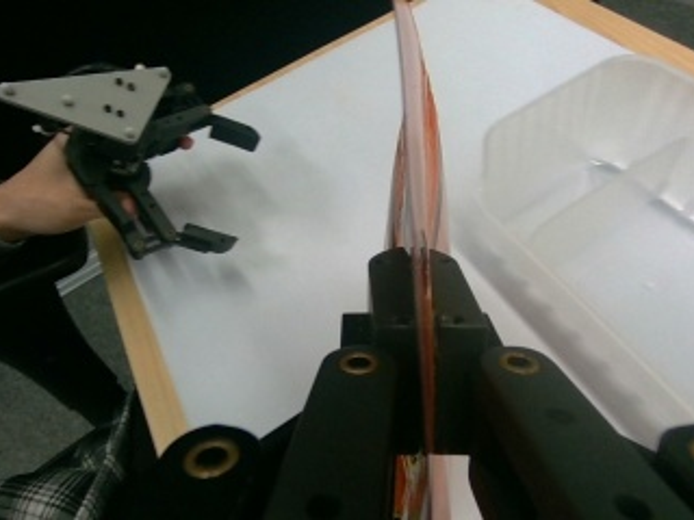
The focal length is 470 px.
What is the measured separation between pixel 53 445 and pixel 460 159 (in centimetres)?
112.7

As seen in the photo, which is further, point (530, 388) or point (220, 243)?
point (220, 243)

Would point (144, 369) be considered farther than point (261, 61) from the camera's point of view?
No

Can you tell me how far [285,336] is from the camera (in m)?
0.354

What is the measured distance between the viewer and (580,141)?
356 mm

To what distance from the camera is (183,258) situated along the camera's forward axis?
16.30 inches

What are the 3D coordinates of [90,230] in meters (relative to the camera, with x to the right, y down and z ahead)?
(-0.250, -0.028, 0.468)

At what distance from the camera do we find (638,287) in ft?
1.027

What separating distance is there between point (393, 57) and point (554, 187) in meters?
0.236

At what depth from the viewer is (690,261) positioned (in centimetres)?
31.3

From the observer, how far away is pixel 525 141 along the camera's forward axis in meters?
0.320

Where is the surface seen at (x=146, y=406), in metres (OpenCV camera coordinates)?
(-0.147, 0.108, 0.352)

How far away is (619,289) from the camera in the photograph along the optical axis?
315mm

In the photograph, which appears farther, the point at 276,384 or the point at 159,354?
the point at 159,354

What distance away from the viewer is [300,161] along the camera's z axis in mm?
446

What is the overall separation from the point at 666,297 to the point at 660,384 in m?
0.084

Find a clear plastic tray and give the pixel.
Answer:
(671, 217)

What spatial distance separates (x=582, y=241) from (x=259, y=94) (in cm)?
36.3
